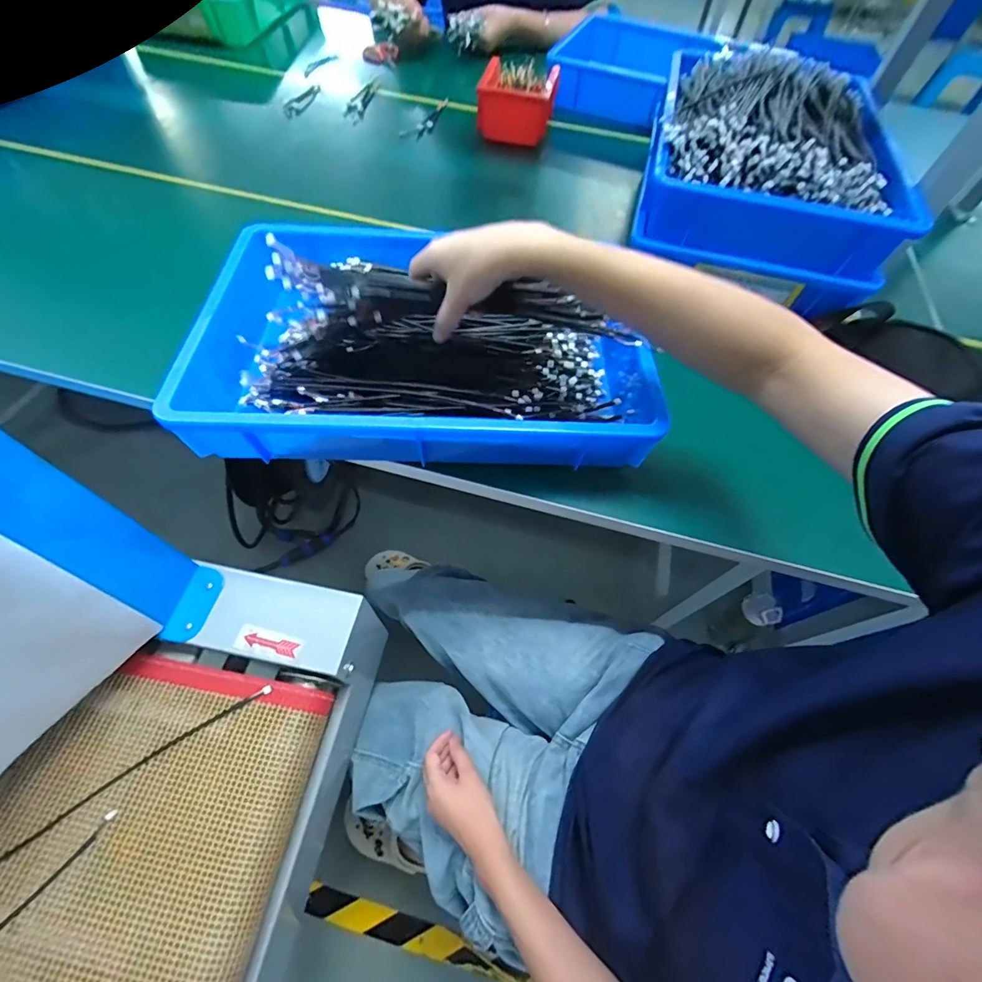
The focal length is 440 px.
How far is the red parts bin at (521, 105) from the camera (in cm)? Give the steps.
Endpoints: (497, 56), (497, 144)
Actual size ~ 15.9 cm
Size in pixels = 144 - 56 = 88 px
Depth = focal length * actual size / size in pixels = 440 * 15.9 / 88 = 79.5 cm
